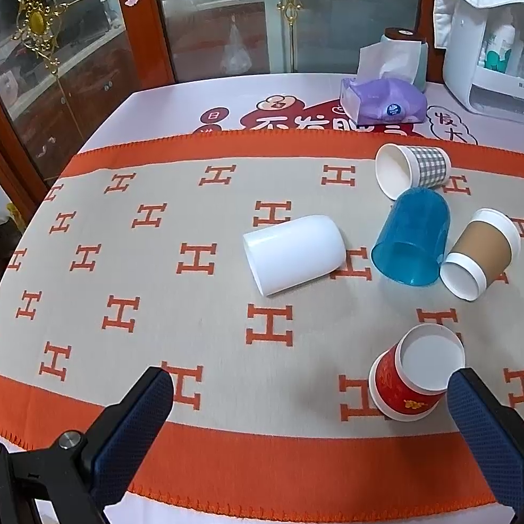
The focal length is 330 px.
the depth move for the white cup at <294, 252> to reach the purple tissue pack, relative to the camera, is farther
Pushing the purple tissue pack to the blue plastic cup at <409, 247> moves it, in depth from the camera, closer
The purple tissue pack is placed, relative to the white cup at <294, 252>, to the right in this shot.
For the blue plastic cup at <409, 247> to be centred across the width of the image, it must move to the left.
